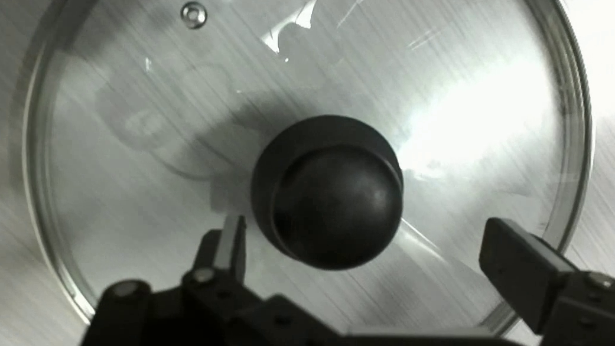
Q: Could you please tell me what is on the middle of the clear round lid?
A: A black round knob is on the middle of the clear lid.
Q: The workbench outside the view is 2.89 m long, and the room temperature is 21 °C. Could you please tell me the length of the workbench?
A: 2.89 m
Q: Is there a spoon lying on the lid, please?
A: No, there isn't.
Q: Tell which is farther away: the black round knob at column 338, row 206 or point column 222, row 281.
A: black round knob at column 338, row 206
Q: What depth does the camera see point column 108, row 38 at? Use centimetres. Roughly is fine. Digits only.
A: 18
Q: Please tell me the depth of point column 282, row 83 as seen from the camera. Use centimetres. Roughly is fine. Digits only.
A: 20
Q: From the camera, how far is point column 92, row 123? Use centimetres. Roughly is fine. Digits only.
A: 19
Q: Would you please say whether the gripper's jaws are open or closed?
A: They are open.
